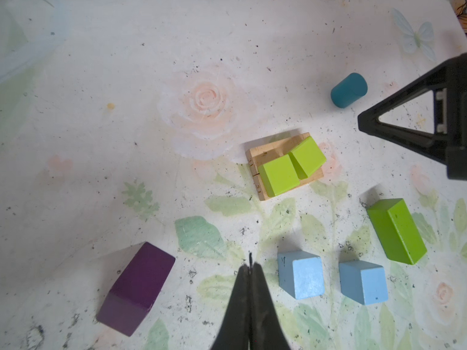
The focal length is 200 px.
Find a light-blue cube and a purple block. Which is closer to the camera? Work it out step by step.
Light-blue cube: pixel (301, 281), depth ≈ 17.6 cm
Purple block: pixel (134, 292), depth ≈ 13.9 cm
Comparison: 13.9 < 17.6
Closer: purple block
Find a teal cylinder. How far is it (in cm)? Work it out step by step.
Location: (350, 89)
Edges: (342, 80), (355, 100)
Size in the image = √((355 - 342)² + (100 - 80)²) = 24 px
Real size ≈ 2.7 cm
Depth = focal length × real size / size in the image = 200 × 2.7 / 24 = 22.5 cm
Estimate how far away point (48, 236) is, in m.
0.15
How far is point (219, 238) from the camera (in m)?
0.19
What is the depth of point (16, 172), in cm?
15.5
